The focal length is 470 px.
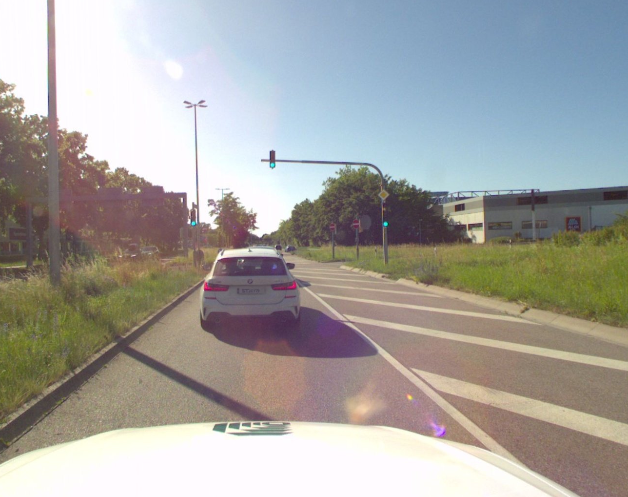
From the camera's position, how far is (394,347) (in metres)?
7.11

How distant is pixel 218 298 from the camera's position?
769 cm

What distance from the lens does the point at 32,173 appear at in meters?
39.9

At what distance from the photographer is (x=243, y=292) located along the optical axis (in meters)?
7.70

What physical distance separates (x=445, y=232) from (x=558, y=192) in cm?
1737

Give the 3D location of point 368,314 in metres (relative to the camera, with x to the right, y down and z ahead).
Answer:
(1.07, 1.38, 10.32)

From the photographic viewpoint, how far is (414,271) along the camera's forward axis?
59.4ft

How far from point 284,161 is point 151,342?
17065 mm

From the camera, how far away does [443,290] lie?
587 inches

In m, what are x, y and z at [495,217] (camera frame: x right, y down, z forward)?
(28.06, -4.81, 80.52)

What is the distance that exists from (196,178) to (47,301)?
114 ft

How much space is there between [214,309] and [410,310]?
5.11 metres

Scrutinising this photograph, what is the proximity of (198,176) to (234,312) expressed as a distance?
36.4 m

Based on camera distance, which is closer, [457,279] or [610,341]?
[610,341]

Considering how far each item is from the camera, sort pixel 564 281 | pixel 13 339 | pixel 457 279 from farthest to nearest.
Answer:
pixel 457 279, pixel 564 281, pixel 13 339

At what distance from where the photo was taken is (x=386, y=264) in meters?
23.7

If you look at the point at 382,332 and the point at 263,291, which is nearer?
the point at 263,291

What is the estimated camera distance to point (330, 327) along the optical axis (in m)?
8.69

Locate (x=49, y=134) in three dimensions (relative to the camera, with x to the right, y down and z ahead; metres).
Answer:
(-6.26, -2.66, 10.27)

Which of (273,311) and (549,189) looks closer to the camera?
(273,311)

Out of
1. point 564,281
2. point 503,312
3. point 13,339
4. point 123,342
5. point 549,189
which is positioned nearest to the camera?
point 13,339

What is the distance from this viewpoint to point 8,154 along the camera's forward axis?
124 feet

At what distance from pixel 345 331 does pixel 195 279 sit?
36.2ft
